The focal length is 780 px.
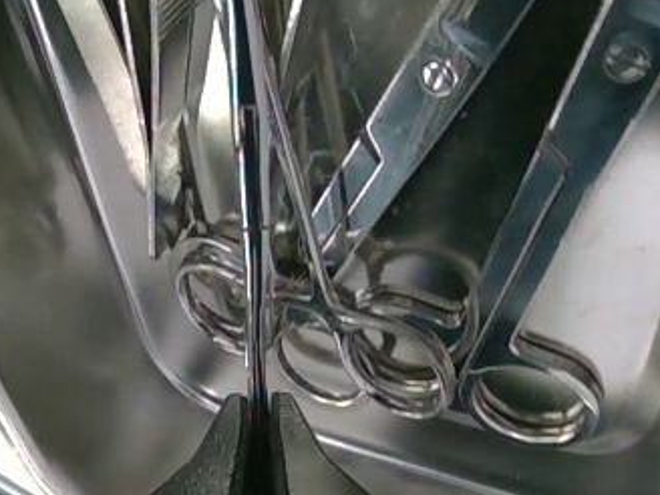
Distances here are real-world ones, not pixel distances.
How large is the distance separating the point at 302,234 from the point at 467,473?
0.082 metres

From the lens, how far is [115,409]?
19.5cm

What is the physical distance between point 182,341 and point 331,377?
1.61 inches

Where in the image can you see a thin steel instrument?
[248, 182]

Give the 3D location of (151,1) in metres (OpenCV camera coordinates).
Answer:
(-0.029, -0.040, 0.126)

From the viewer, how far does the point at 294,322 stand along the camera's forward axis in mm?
163

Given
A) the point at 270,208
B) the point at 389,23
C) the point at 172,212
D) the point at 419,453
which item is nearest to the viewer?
the point at 389,23

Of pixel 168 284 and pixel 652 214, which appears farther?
pixel 168 284

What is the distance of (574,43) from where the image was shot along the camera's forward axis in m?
0.108

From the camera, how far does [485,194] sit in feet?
0.427

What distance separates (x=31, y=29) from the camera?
0.139 meters

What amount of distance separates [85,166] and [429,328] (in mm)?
78

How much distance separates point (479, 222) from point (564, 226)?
0.014m

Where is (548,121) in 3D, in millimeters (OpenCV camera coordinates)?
(32, -18, 117)

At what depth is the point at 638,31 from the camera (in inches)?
4.09

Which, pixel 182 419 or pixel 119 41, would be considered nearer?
pixel 119 41

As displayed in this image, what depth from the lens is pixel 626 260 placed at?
13.0 centimetres

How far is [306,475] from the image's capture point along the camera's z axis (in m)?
0.096
